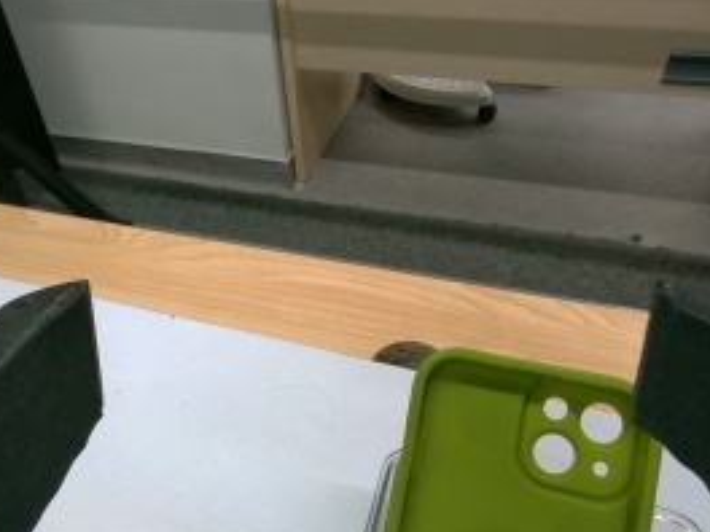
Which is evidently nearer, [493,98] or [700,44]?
[700,44]

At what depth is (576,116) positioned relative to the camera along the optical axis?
184.1cm

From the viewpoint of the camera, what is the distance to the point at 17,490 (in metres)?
0.068

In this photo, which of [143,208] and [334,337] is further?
[143,208]

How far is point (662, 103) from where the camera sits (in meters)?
1.887

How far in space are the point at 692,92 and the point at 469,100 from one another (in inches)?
26.26

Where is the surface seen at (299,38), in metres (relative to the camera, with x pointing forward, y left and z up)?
(1.339, 0.129, 0.525)

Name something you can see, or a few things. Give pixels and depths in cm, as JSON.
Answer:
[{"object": "green phone case", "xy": [512, 479], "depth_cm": 19.4}]

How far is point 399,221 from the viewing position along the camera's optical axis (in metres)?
1.488

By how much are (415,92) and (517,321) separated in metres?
1.494

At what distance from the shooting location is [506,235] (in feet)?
4.698

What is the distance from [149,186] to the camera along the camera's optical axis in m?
1.649

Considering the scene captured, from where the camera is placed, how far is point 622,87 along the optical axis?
121.9 centimetres

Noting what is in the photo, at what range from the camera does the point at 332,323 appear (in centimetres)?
38.2

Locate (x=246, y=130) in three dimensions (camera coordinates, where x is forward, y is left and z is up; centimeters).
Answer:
(152.0, 28.9, 35.8)

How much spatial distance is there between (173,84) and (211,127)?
0.144 metres

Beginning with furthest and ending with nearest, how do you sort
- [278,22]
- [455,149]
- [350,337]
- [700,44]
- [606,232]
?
1. [455,149]
2. [606,232]
3. [278,22]
4. [700,44]
5. [350,337]

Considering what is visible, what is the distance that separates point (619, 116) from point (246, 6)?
1.192 m
